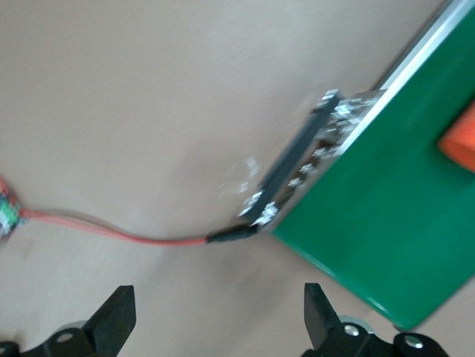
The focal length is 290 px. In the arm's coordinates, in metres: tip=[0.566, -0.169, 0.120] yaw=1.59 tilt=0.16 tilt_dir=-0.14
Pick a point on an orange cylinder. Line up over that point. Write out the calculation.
Orange cylinder: at (457, 141)
Going straight down, the gripper lands at: (232, 211)
Gap right in the image ≈ 0.157 m
Gap up in the image ≈ 0.075 m
Image right, in the arm's axes = (cos(yaw), sin(yaw)) = (cos(1.59), sin(1.59)) = (-0.019, 1.000)
Image up, in the arm's axes = (-sin(yaw), cos(yaw)) = (-1.000, -0.019)
Move = gap right × image right + gap up × image up = 0.157 × (-0.019, 1.000) + 0.075 × (-1.000, -0.019) = (-0.078, 0.156) m
Goal = tip + move = (0.566, -0.169) + (-0.078, 0.156) = (0.488, -0.013) m
Length of the move = √((-0.078)² + 0.156²) = 0.174 m
Lined up to begin with (within 0.02 m)? 0.174 ≥ 0.02, so no
